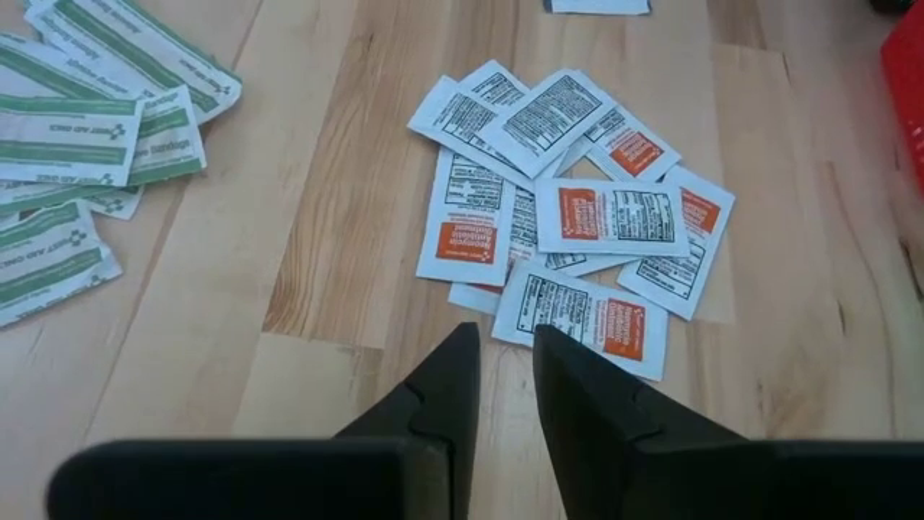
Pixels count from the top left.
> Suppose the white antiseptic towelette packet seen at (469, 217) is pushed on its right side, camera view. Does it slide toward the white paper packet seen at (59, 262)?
Yes.
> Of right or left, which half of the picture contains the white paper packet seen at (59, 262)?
Left.
